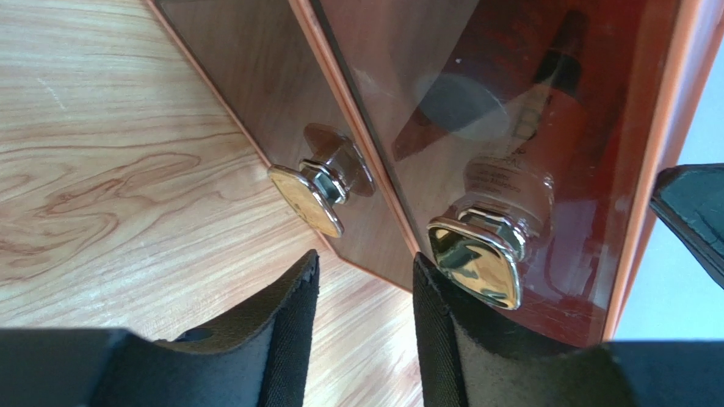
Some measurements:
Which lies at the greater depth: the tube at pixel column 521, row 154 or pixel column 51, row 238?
pixel column 51, row 238
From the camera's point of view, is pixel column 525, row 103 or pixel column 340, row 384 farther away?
pixel column 340, row 384
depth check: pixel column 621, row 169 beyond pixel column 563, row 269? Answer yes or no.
no
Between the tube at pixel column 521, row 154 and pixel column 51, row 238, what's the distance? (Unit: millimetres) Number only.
144
